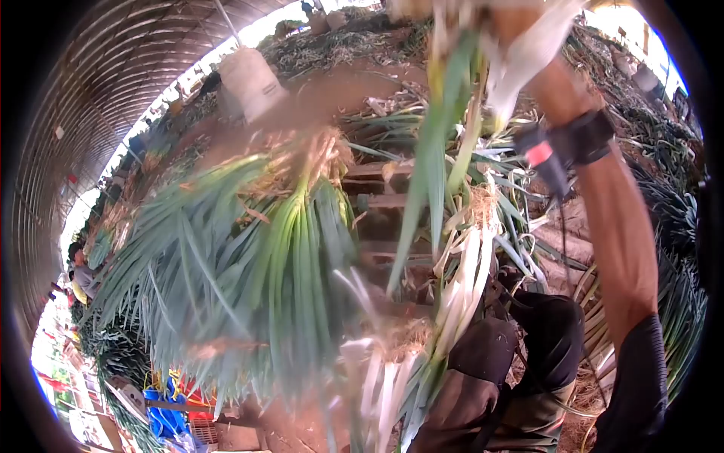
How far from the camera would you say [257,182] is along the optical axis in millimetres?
580

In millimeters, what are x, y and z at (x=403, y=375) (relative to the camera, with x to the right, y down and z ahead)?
(82, 280, 404)

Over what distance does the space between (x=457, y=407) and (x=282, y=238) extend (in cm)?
50.6

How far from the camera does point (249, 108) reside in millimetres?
1854

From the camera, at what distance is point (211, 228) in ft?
1.39

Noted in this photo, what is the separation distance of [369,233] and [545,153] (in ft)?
2.80

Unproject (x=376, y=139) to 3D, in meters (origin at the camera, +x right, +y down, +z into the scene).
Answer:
(0.083, -0.546, 1.239)

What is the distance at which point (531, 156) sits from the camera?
15.4 centimetres

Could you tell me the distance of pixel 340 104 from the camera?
155.7 centimetres

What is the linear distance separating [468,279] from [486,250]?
3.00 inches

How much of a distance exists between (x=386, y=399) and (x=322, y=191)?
54.1 centimetres

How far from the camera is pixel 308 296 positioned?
509 mm

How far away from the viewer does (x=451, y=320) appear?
19.22 inches

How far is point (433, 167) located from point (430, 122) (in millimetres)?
73

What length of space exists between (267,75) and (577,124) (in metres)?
2.47

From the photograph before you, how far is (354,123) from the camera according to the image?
4.546 feet

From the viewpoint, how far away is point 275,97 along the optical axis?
188.9 centimetres

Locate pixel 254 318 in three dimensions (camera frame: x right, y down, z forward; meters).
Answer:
(-0.226, 0.175, 0.431)
